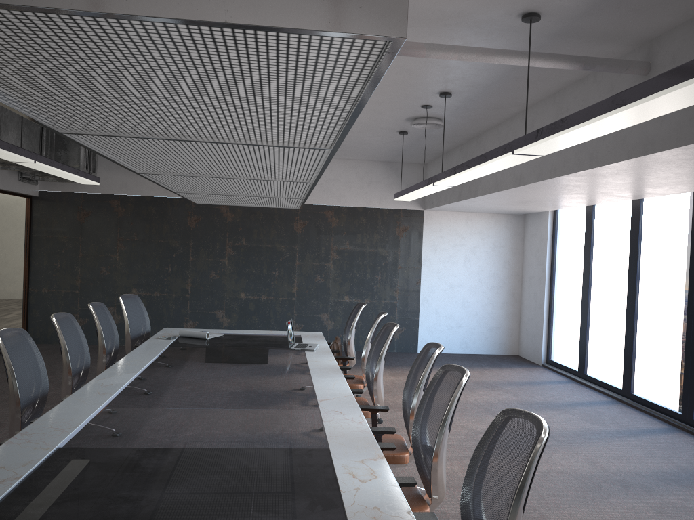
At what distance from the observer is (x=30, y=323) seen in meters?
9.94

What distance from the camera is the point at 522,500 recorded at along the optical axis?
7.03 ft

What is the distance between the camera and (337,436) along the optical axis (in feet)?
11.0

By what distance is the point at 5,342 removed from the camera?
3825 mm

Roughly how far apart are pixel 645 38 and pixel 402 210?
6.55 m

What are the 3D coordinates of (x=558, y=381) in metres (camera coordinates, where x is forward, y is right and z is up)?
(8.73, 3.08, -1.77)

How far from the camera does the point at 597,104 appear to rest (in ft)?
9.37

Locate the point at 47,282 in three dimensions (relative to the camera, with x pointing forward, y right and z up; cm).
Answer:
(995, -496, -38)

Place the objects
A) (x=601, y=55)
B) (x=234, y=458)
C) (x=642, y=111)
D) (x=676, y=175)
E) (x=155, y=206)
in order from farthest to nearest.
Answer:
(x=155, y=206) → (x=676, y=175) → (x=601, y=55) → (x=234, y=458) → (x=642, y=111)

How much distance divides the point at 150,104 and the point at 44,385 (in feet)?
9.03

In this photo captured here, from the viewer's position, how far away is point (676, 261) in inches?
269

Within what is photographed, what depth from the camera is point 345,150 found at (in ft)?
31.2

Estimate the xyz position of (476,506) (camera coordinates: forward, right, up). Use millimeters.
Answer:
(2444, 525, -1002)

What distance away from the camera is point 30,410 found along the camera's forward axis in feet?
13.1

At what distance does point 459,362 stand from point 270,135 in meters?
7.74

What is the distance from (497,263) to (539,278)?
2.91 ft

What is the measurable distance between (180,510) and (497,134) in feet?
19.5

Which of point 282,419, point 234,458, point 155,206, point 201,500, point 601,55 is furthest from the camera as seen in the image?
point 155,206

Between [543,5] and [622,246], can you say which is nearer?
[543,5]

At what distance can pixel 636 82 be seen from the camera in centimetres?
437

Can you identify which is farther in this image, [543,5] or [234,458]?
[543,5]

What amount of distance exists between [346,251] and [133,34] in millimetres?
9008
